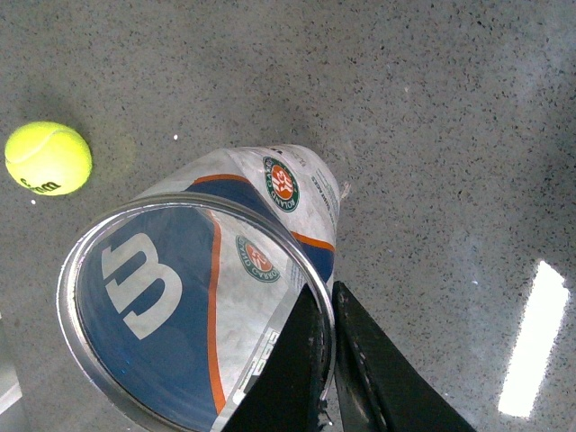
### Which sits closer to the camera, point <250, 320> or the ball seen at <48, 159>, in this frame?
Point <250, 320>.

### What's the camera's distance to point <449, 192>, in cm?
28.0 cm.

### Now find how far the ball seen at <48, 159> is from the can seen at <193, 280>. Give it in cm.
25.4 cm.

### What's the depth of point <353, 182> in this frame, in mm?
297 mm.

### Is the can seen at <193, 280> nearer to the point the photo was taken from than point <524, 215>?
Yes.

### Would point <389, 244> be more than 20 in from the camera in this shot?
No.

